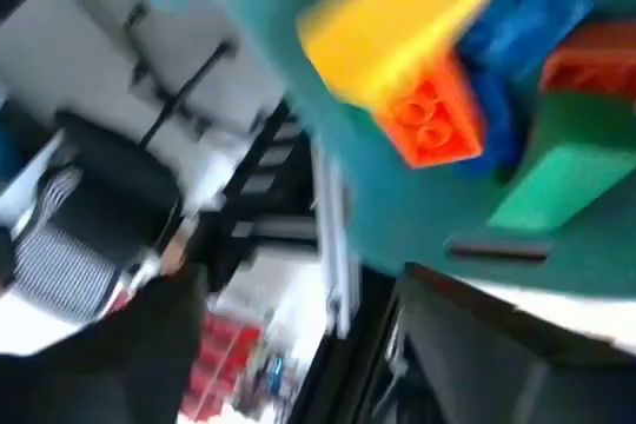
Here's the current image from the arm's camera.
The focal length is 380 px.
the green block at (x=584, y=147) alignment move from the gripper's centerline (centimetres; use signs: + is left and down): -10.3, -3.0
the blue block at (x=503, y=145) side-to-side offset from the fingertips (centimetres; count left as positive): -9.6
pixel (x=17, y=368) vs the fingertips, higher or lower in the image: lower
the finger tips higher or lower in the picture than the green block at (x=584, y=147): lower
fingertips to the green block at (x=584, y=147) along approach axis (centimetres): 4.1
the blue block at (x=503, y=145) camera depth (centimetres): 17.5
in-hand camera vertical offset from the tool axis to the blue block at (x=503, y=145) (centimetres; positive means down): -2.3
